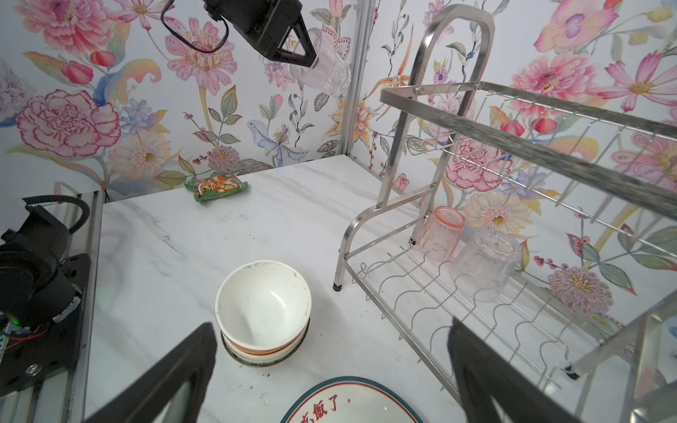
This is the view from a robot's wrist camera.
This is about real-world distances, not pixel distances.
Pixel (315, 209) and pixel (453, 393) sit about 44cm from each other.
Pixel (526, 348) appears at a camera distance of 39cm.
The distance between the lens and pixel (315, 209) is 62cm.
From the viewpoint of this photo, pixel (302, 356) is 35cm away.
The Euclidean distance from pixel (492, 368) to pixel (131, 217) measures 66cm.
The range from the camera to pixel (131, 217) is 52cm.
